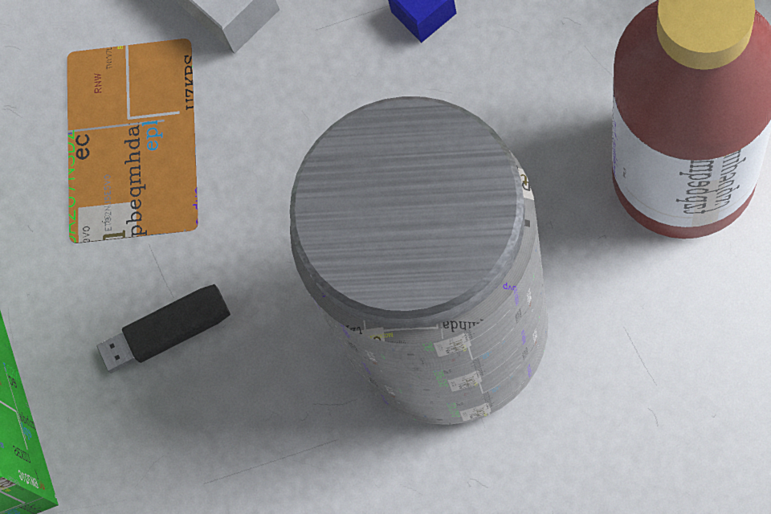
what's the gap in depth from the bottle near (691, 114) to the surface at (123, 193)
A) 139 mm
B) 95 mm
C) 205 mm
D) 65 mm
A)
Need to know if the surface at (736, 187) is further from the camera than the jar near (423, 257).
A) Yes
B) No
A)
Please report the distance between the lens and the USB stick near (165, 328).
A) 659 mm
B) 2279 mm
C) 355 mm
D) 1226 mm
A)
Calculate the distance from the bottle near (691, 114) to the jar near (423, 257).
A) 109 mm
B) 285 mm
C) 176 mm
A)
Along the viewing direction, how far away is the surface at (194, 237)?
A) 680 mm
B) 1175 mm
A)
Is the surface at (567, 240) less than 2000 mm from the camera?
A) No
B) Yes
B)
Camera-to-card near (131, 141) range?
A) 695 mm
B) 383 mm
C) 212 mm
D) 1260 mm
A)
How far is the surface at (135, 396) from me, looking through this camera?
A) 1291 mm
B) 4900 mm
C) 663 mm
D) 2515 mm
C)
